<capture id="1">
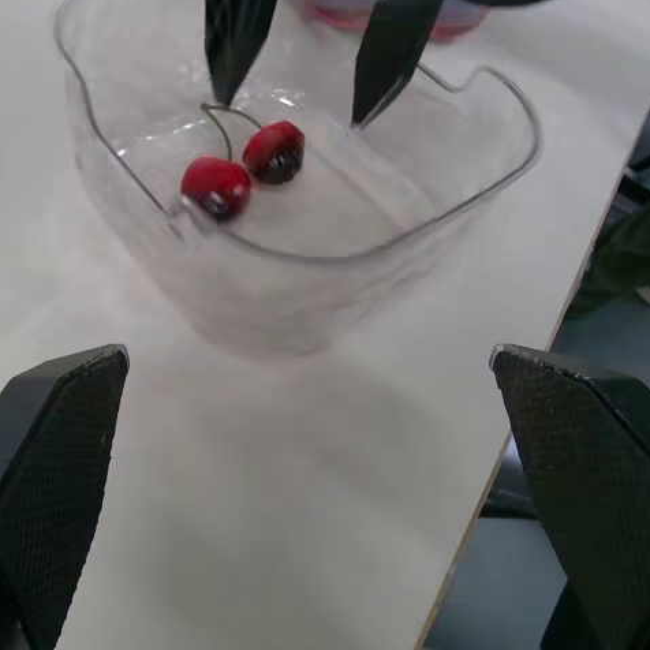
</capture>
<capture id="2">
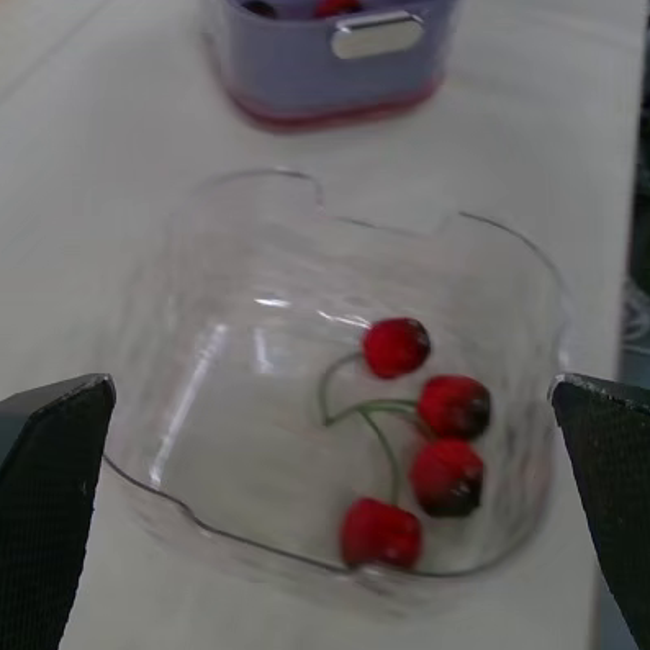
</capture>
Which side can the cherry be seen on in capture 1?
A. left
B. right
A
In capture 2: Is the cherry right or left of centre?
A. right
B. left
A
